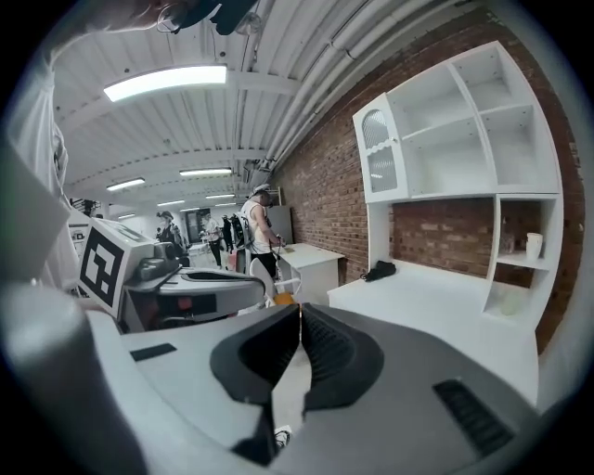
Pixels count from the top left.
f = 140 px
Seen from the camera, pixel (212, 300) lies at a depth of 0.11 m.
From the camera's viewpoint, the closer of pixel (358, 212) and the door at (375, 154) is the door at (375, 154).
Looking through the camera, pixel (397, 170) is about 0.62 m away.
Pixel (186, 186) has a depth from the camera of 3.35 m.
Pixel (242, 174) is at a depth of 3.81 m.
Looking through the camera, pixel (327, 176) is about 1.69 m away.
